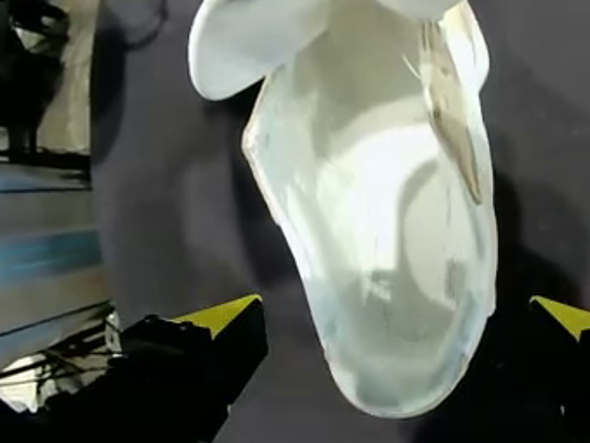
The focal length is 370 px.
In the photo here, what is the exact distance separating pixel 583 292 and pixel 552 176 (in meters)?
0.081

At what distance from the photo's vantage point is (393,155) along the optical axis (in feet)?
0.656

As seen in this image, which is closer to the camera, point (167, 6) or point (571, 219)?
point (571, 219)

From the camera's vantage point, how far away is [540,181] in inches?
7.15

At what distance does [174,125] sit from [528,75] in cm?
27.2

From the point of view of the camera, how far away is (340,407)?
10.24 inches

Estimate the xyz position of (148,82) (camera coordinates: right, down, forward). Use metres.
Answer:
(-0.144, -0.120, 0.306)

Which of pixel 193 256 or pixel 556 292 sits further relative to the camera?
pixel 193 256

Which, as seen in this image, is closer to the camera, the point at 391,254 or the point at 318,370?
the point at 391,254

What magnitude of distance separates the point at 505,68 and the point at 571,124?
0.055m

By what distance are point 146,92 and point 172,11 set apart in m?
0.078

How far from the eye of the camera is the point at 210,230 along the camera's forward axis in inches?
11.28

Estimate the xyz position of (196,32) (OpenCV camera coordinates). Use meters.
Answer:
(-0.025, -0.041, 0.074)

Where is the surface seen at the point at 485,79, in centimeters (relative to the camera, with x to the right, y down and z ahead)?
(11.1, -8.5, 18.4)

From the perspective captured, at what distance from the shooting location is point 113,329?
0.971 m

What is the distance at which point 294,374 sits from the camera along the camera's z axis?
0.894 feet

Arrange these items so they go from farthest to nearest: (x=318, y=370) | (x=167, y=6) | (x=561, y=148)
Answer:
(x=167, y=6), (x=318, y=370), (x=561, y=148)

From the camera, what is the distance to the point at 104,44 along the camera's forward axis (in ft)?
1.106

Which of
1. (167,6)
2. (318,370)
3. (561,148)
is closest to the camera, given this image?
(561,148)

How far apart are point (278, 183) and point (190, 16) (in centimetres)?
23.1

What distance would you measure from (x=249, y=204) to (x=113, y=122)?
18.6 cm

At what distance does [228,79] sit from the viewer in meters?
0.101

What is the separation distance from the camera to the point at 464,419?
0.221 meters
